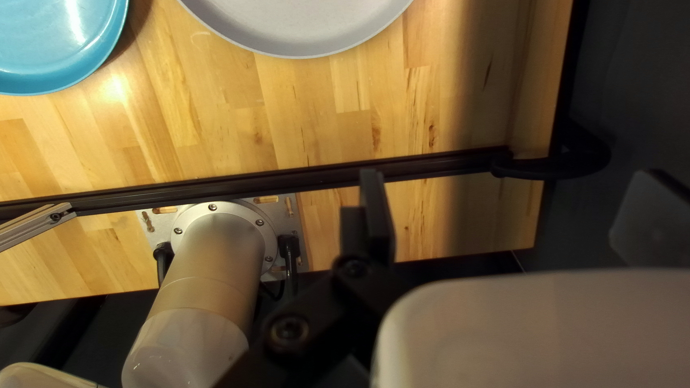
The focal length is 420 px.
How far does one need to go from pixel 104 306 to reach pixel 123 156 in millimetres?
491

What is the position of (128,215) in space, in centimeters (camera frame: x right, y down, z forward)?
(-25.4, 2.5, 48.4)

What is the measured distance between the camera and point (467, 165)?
0.462 meters

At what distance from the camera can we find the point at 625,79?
46.3cm

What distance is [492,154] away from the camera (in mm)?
459

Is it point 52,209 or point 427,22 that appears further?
point 52,209

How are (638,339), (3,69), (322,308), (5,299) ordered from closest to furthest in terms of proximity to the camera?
(638,339) → (322,308) → (3,69) → (5,299)

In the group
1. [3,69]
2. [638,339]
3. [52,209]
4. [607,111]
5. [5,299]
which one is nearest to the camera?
[638,339]

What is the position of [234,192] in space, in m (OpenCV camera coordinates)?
(-0.124, -0.002, 0.468)

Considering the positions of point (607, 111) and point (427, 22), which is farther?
point (607, 111)

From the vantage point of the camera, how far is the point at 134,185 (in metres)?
0.466

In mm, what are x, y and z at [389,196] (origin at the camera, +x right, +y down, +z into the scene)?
(52, 3, 491)

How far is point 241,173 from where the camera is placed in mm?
465

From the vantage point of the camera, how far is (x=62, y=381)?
250 mm

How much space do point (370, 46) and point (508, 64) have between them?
0.449ft

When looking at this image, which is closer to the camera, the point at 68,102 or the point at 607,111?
the point at 68,102

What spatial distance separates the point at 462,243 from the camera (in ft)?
1.760

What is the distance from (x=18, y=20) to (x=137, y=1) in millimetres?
110

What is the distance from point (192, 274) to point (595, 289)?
1.195ft

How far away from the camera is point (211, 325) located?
34.3 cm

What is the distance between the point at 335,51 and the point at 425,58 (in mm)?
92

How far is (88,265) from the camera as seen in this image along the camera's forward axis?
52.3 cm

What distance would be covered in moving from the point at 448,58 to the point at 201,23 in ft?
0.769
